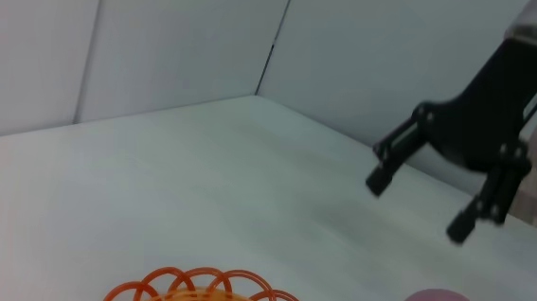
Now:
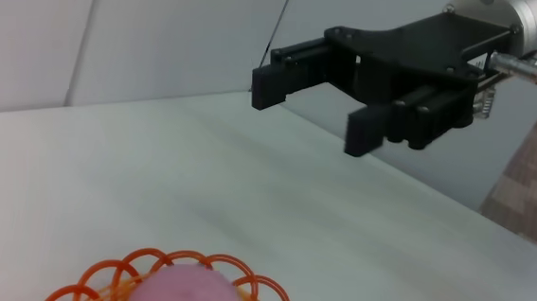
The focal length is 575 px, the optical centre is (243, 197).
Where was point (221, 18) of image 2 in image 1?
[224, 24]
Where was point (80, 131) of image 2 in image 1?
[91, 147]
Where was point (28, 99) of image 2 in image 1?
[39, 119]
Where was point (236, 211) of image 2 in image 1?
[250, 220]
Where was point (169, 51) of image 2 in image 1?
[174, 61]
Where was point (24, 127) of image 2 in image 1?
[36, 147]
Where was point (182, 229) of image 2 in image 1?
[197, 242]
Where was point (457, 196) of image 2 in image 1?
[471, 188]
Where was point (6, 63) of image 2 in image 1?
[15, 86]
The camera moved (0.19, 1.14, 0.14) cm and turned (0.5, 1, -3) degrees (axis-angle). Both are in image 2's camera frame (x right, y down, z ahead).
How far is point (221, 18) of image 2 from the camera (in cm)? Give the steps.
Match in image 1: (224, 24)
Lens distortion: small
Without the rotation = (224, 24) rotated by (-0.5, -1, 3) degrees = (223, 28)
Shift in y = 28 - 18 = 10 px
Pixels from centre = 28 - 197 = -169 px
Depth = (focal length × move down - pixels from centre × move ahead) / shift = (575 × 1.14 - (-169) × 0.14) / 10 = (655.5 - (-23.66)) / 10 = 679.16 / 10 = 67.9 cm
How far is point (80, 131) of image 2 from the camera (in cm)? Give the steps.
Match in image 1: (91, 147)
Lens distortion: small
Without the rotation = (91, 147) rotated by (-0.5, -1, 3) degrees = (83, 144)
Shift in y = 144 - 131 = 13 px
Pixels from centre = 144 - 197 = -53 px
Depth = (focal length × move down - pixels from centre × move ahead) / shift = (575 × 1.14 - (-53) × 0.14) / 13 = (655.5 - (-7.42)) / 13 = 662.92 / 13 = 51.0 cm
